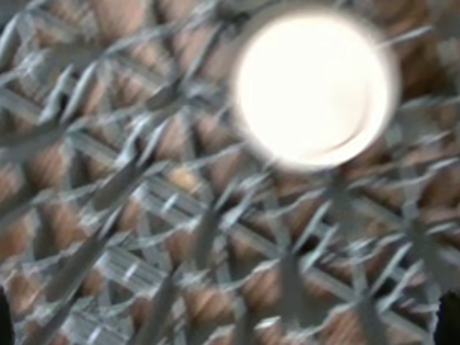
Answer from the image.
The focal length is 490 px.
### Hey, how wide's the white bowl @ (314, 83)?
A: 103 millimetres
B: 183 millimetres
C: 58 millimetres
C

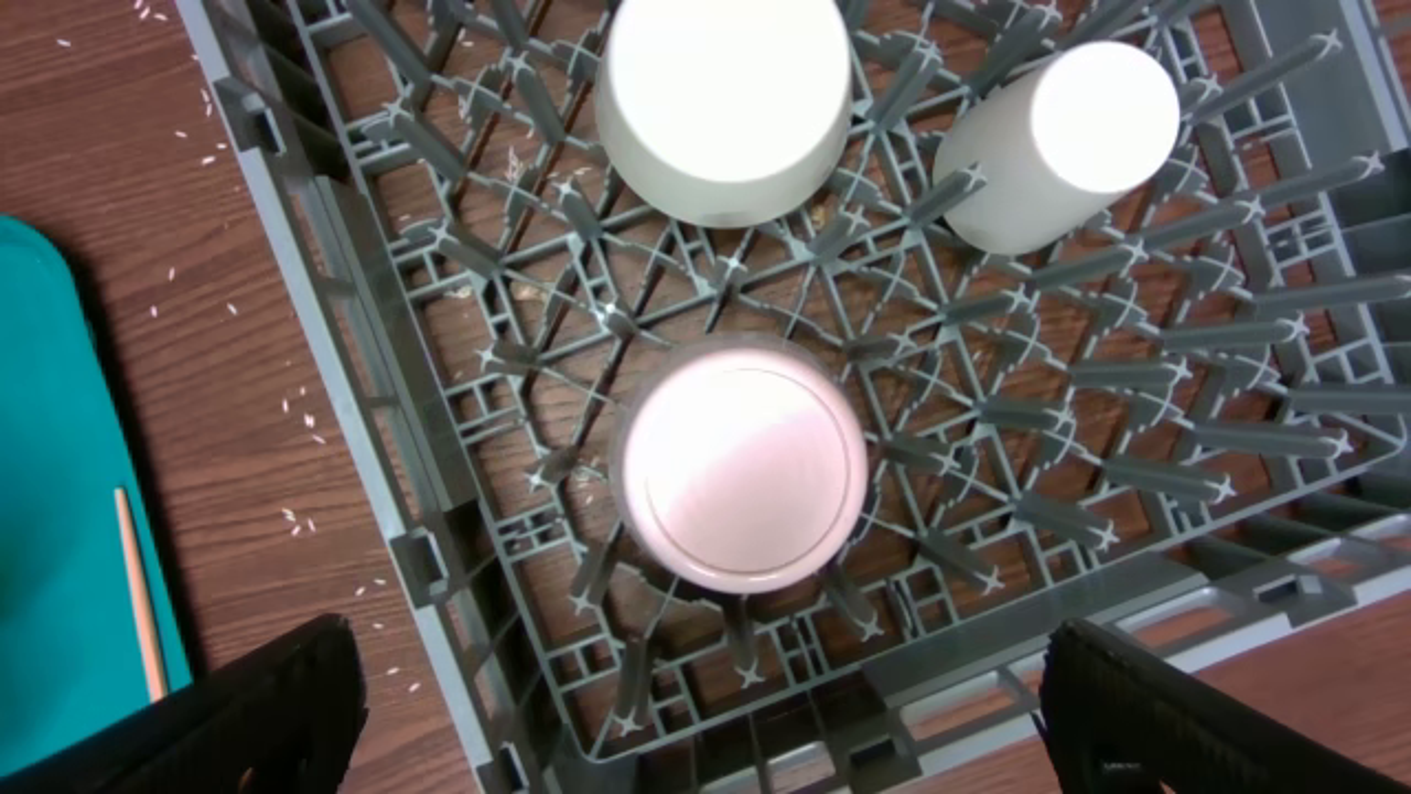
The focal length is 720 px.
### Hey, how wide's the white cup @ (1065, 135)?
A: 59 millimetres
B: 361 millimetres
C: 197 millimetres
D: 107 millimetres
A

